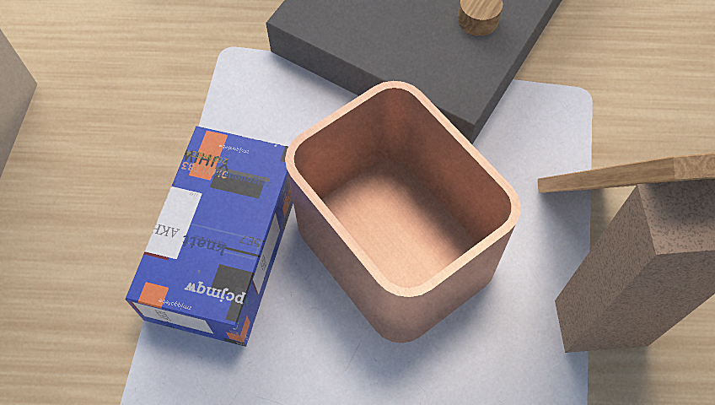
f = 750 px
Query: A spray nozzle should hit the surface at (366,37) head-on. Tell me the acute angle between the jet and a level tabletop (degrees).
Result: 90
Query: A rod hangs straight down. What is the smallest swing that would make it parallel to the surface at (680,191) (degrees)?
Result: 90
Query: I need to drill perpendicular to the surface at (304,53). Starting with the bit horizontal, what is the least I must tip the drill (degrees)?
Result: 0
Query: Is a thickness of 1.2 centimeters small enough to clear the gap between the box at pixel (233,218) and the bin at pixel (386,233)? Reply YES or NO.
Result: NO
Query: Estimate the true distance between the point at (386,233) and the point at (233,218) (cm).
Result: 9.6
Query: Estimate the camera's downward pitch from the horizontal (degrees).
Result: 64
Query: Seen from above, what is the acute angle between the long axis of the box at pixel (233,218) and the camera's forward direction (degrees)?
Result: 15
